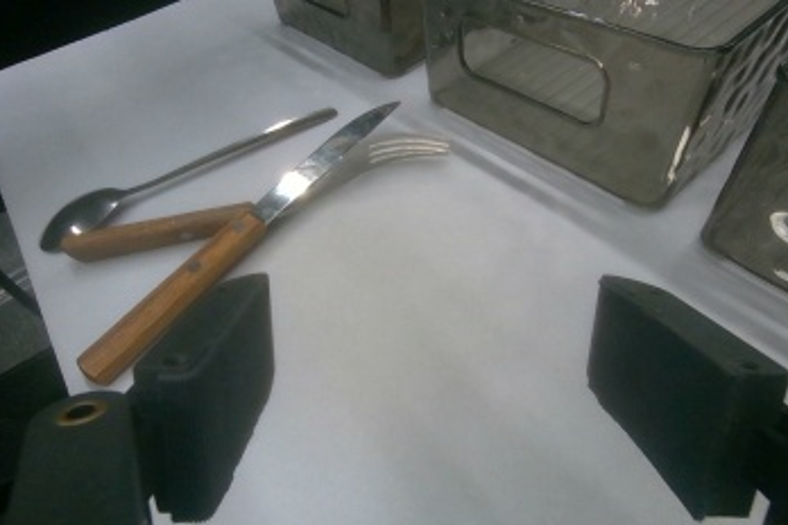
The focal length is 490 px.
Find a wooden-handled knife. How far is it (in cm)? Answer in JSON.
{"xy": [148, 320], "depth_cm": 20.8}
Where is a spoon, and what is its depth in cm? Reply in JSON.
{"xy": [84, 213], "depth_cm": 27.0}
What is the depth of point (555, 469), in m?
0.161
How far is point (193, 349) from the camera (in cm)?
7.1
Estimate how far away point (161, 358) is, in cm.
6.9
